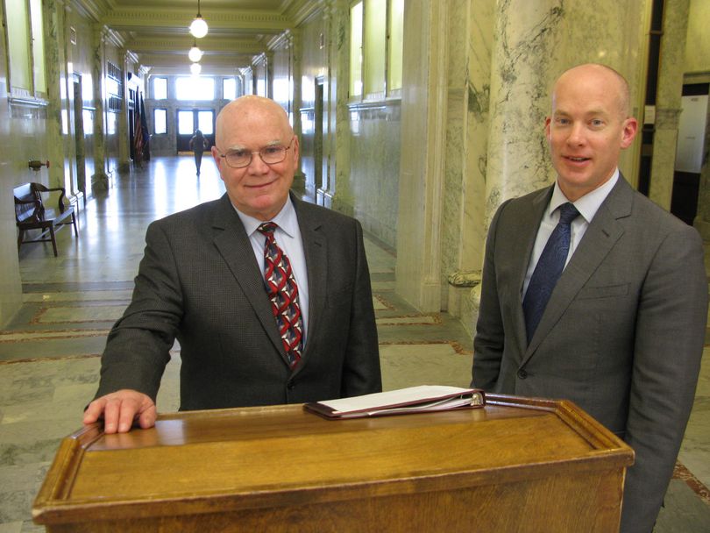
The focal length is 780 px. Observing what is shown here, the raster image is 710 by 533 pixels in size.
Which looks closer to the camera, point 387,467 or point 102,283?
point 387,467

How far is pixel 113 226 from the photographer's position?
41.9 ft

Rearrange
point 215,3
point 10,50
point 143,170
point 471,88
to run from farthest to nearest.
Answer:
1. point 143,170
2. point 215,3
3. point 10,50
4. point 471,88

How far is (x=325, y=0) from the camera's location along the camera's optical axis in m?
14.8

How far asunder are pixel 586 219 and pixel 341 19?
42.2 feet

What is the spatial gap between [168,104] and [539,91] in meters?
39.2

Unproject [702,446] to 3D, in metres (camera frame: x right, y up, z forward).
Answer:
(1.87, -0.97, 4.18)

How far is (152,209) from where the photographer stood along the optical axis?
15.3 meters

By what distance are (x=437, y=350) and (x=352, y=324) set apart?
3844 mm

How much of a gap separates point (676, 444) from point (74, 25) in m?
16.3

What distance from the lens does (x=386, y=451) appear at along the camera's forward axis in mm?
1291

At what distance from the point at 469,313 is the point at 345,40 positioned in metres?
9.04

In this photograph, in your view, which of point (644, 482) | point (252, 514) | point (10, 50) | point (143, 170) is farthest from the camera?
point (143, 170)

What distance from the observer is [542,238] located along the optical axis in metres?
2.19

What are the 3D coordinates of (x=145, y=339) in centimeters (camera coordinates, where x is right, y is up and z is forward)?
(-55, -19, 202)

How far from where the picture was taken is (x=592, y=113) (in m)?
1.93

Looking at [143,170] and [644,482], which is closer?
[644,482]

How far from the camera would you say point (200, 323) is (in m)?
2.18

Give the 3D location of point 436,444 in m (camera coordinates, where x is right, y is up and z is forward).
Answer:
(0.14, -0.30, 1.33)

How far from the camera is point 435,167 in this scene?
23.4 ft

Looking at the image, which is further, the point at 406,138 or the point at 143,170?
the point at 143,170

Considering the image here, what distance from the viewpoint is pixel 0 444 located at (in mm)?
4270

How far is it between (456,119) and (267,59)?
1912 centimetres
